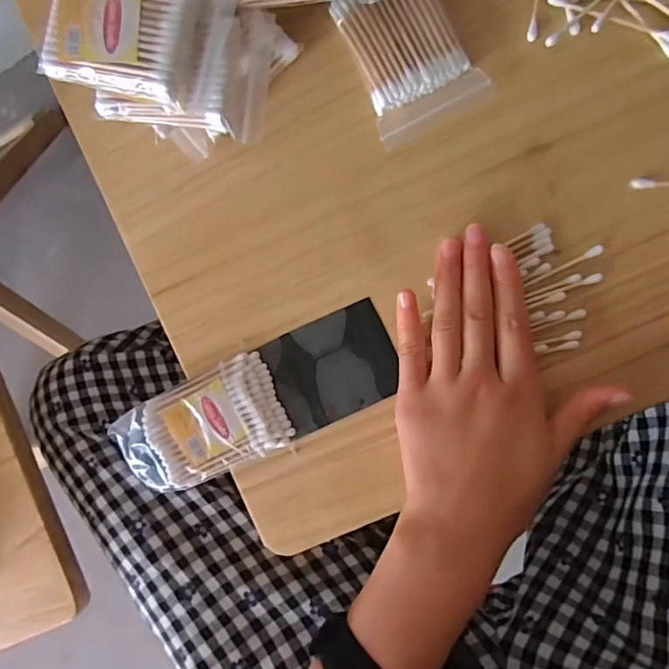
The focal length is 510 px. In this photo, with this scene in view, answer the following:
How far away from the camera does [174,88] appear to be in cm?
24.0

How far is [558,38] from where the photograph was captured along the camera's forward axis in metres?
0.272

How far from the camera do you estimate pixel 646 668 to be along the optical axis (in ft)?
0.967

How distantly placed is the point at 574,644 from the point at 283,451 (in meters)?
0.201

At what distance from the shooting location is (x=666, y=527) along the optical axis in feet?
1.044

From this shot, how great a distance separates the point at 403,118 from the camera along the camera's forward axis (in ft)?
0.950

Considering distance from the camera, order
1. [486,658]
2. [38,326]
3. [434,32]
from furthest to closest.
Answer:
[38,326] > [486,658] > [434,32]

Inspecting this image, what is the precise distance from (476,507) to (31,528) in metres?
0.303

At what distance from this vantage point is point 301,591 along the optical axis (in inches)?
13.43

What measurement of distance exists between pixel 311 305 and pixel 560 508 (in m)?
0.240

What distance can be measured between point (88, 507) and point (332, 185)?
0.289 metres

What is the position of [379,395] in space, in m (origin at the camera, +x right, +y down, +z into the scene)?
(0.027, 0.036, 0.311)

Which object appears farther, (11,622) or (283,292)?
(11,622)

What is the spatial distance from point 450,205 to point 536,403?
0.119 meters

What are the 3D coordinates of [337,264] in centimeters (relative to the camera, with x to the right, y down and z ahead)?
(0.2, -4.4, 30.8)

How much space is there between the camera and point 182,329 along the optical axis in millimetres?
328

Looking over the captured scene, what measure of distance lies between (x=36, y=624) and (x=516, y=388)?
1.174 ft

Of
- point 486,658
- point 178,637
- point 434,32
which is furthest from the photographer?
point 178,637

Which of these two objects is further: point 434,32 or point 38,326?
point 38,326

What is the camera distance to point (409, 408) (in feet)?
0.944

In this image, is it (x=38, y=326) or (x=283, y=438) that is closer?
(x=283, y=438)

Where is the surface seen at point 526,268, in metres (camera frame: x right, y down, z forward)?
(0.109, -0.038, 0.288)

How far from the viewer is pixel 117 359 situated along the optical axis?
402mm
